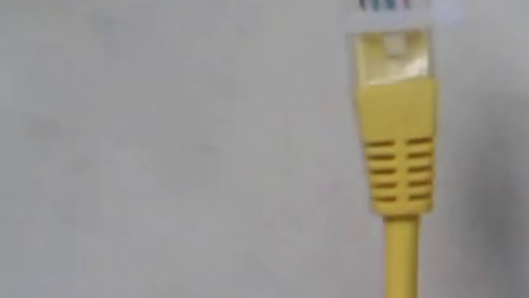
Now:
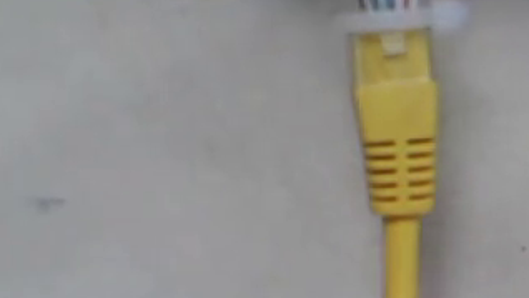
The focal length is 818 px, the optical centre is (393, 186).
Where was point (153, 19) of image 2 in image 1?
out of view
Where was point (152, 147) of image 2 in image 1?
out of view
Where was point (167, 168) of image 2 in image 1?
out of view
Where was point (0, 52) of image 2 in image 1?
out of view
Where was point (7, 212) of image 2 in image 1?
out of view
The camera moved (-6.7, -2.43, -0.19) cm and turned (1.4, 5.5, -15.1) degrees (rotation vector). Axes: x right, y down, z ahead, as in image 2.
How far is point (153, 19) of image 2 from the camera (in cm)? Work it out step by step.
Same point in image 1: out of view, so can't triangulate
Estimated depth ~ 13.3 cm
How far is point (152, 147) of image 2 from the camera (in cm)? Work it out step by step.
Same point in image 1: out of view, so can't triangulate
Estimated depth ~ 13.6 cm
